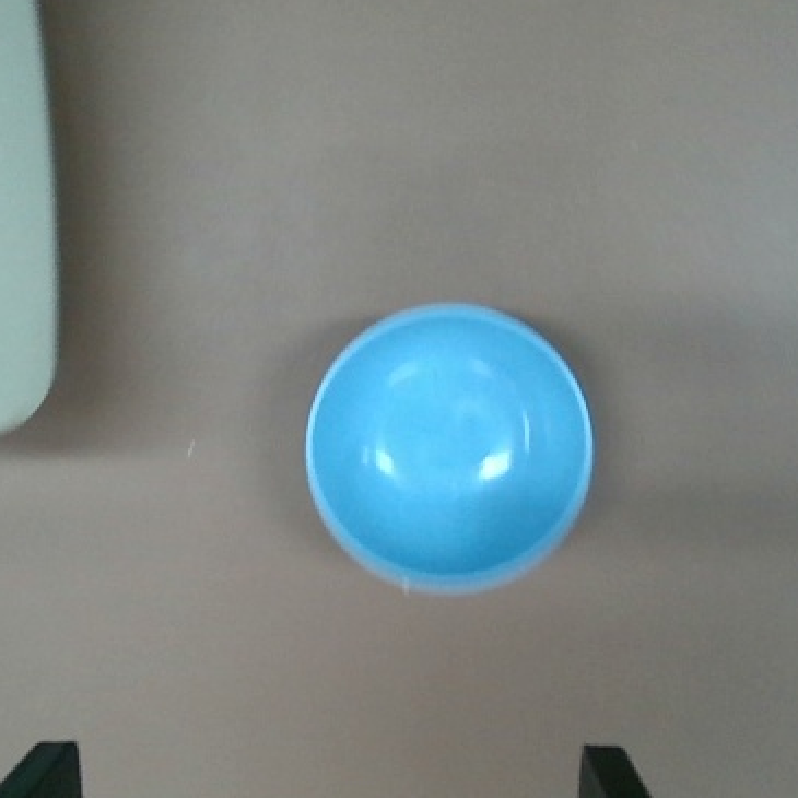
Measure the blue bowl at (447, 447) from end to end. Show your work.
Actual size ≈ 14.0 cm
Opposite edges: (449, 304), (449, 593)
Size in the image = 593 - 304 = 289 px
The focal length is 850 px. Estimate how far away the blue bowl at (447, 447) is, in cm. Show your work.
Depth = focal length × actual size / size in the image = 850 × 14.0 / 289 = 41.2 cm
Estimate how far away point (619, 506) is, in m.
0.46
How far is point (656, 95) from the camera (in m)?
0.41
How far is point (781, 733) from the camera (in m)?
0.48
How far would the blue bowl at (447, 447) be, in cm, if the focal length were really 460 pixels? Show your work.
Depth = focal length × actual size / size in the image = 460 × 14.0 / 289 = 22.3 cm
